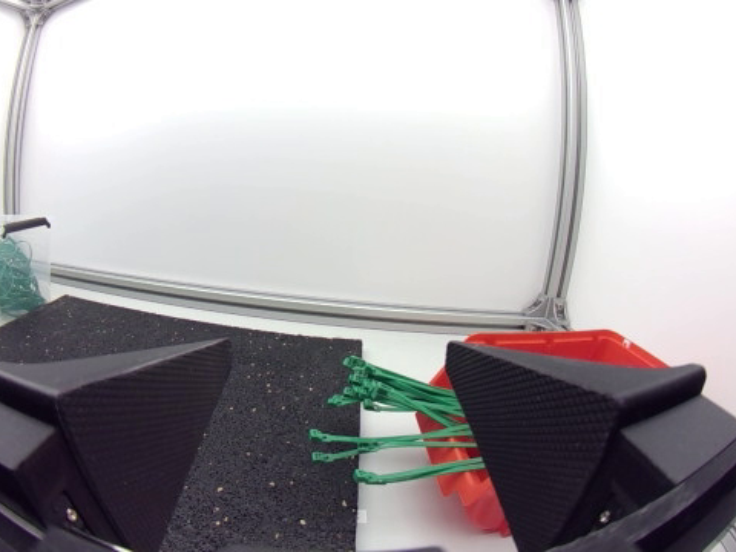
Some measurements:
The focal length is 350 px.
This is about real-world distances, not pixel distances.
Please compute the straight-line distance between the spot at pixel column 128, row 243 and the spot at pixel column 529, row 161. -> About 0.836 m.
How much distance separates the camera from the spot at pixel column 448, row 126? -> About 0.573 m.
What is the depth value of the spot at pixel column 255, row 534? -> About 0.189 m.
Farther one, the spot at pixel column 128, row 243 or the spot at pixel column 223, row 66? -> The spot at pixel column 128, row 243.
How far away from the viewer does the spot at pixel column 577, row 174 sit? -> About 0.547 m.
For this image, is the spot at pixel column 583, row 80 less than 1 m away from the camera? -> Yes.
